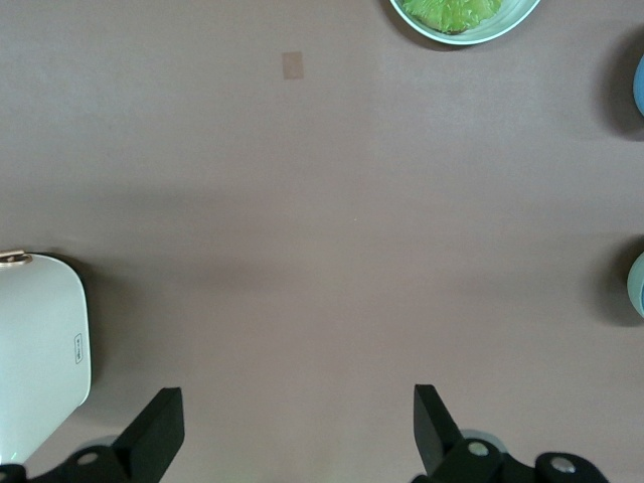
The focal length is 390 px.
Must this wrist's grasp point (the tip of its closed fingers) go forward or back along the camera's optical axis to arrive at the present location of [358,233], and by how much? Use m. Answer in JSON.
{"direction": "forward", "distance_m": 0.347}

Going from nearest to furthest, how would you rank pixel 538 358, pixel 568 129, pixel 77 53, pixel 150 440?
pixel 150 440, pixel 77 53, pixel 568 129, pixel 538 358

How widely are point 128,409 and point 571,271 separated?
0.663m

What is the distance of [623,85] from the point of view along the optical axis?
18.52 inches

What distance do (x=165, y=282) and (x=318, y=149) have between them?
270 millimetres

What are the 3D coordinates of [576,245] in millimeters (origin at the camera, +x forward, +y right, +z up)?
(521, 338, 1)

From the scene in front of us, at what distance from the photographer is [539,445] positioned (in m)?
0.601

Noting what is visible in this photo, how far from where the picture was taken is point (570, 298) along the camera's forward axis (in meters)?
0.540

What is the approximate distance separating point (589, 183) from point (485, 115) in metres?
0.167

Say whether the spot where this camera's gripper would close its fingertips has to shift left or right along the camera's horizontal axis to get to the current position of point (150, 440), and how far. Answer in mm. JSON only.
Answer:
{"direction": "left", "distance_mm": 45}

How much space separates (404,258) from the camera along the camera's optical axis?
521 mm

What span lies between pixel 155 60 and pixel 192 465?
577 millimetres

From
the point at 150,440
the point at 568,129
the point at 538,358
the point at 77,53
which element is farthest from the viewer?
the point at 538,358

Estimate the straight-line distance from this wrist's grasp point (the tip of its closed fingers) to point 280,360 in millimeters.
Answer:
409

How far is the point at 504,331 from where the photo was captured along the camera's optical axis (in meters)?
0.551

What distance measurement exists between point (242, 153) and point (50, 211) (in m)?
0.259

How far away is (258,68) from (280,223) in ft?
0.616

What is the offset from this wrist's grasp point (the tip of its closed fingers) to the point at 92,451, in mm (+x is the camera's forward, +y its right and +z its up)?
(-61, -52, 7)

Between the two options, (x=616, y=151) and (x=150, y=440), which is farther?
(x=616, y=151)

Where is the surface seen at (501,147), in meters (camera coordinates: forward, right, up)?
(0.487, 0.221, 0.124)

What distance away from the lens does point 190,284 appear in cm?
52.5

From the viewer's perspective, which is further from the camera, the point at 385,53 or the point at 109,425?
the point at 109,425

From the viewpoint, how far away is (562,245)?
52.0 cm

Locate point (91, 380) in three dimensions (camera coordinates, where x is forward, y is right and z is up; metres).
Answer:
(0.559, -0.339, -0.195)

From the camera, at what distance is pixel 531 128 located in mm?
481

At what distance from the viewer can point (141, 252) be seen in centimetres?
51.2

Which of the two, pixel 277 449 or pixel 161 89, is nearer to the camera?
pixel 161 89
